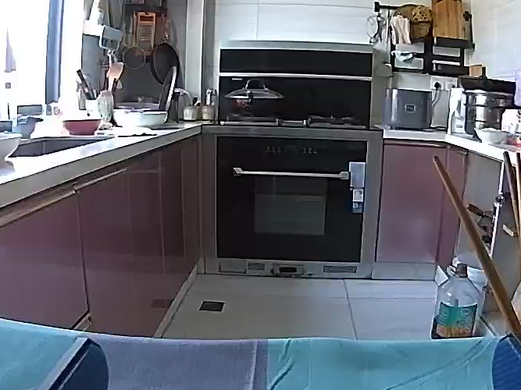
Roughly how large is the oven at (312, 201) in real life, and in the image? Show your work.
Real span ≈ 86.3 cm
Edge pixels: (207, 198), (378, 203)
Span in the image = √((378 − 207)² + (203 − 198)²) = 171 px
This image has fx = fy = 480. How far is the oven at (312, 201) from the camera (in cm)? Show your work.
Distance from the camera = focal length × real span ÷ span in the image = 480 × 86.3 ÷ 171 = 242.2 cm
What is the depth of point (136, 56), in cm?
255.0
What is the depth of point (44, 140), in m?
1.462
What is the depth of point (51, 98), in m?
2.074
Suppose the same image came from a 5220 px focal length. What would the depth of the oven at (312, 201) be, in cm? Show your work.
Distance from the camera = focal length × real span ÷ span in the image = 5220 × 86.3 ÷ 171 = 2634.4 cm
